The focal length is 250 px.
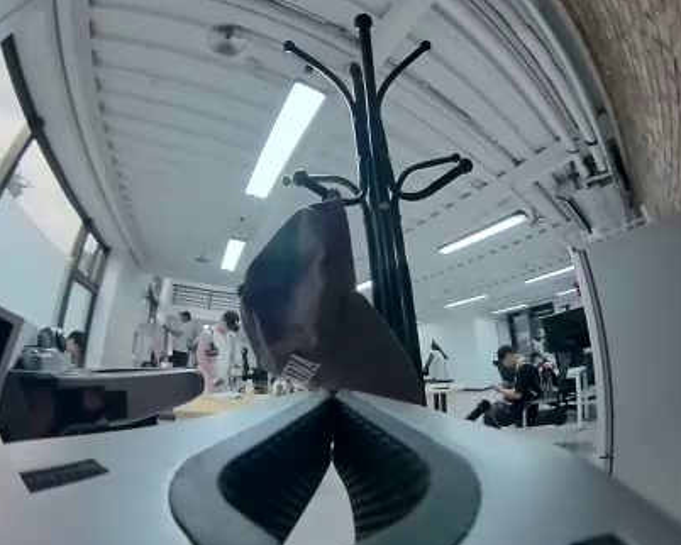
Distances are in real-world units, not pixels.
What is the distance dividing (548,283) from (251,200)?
529.2 cm

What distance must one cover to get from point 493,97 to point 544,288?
4.01 m

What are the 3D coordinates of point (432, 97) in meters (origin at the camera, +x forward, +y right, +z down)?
(1.691, 0.734, -1.369)

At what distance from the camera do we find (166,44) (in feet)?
3.72

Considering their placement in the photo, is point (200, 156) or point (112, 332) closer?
point (200, 156)

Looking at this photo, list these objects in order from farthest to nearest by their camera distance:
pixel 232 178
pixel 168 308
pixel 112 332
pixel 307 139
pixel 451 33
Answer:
pixel 168 308
pixel 112 332
pixel 232 178
pixel 307 139
pixel 451 33

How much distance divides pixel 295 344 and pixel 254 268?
89 mm

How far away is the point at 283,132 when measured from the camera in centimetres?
154.2

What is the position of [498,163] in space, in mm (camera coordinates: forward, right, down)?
(2359, 1713, -1154)

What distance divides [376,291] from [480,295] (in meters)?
4.80

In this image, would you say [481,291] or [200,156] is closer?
[200,156]

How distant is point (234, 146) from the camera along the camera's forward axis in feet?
6.87

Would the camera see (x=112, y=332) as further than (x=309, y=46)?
Yes

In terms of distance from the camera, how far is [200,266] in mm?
4079

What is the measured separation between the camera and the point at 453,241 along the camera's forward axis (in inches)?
129.33

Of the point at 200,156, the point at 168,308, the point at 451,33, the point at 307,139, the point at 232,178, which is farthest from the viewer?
the point at 168,308

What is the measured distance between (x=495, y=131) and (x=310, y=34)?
1803 millimetres

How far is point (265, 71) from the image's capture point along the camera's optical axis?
1.45m

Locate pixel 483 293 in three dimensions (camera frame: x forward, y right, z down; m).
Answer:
(4.380, 2.634, 0.414)

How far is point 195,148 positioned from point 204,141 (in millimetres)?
134

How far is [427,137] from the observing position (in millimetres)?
2092

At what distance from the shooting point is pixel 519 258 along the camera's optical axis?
3967mm

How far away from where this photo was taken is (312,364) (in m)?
0.22
